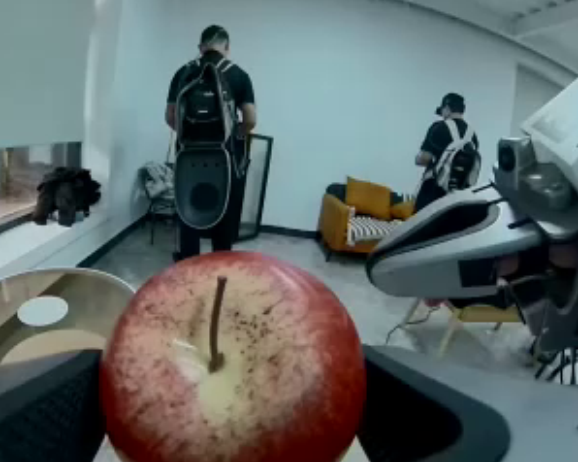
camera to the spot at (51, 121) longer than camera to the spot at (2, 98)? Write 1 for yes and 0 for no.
1
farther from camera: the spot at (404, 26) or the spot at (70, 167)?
the spot at (404, 26)
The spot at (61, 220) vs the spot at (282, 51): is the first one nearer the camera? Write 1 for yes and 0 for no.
1
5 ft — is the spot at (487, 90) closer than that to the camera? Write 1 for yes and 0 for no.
0
